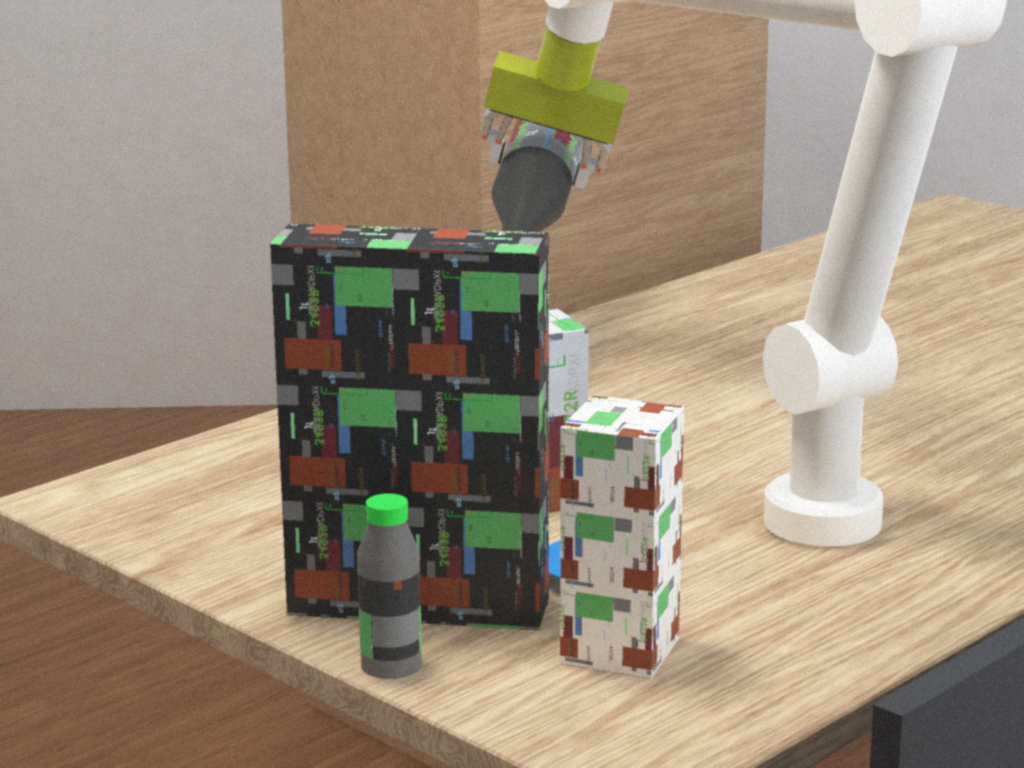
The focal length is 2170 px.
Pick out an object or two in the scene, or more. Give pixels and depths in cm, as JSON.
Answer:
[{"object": "bottle", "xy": [389, 591], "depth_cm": 159.5}]

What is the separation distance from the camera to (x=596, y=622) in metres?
1.618

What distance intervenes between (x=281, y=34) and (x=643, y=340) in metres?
2.248

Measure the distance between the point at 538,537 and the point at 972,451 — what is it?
0.567m

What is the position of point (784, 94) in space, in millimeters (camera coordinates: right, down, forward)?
(567, -602, 4510)

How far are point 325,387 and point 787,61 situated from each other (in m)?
2.998

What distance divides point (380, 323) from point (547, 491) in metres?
0.197

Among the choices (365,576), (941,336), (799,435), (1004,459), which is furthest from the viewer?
(941,336)

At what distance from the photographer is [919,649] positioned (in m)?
1.660

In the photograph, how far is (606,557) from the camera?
5.240 feet

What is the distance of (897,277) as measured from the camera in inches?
101.77

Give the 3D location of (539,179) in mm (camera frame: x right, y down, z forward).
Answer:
(27, -202, 2144)

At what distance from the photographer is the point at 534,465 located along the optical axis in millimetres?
1648

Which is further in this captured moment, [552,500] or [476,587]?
[552,500]

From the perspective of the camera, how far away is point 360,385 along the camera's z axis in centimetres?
164.8

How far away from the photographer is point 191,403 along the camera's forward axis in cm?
468.4

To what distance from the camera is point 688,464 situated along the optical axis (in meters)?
2.023

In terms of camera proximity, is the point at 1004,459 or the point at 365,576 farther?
the point at 1004,459
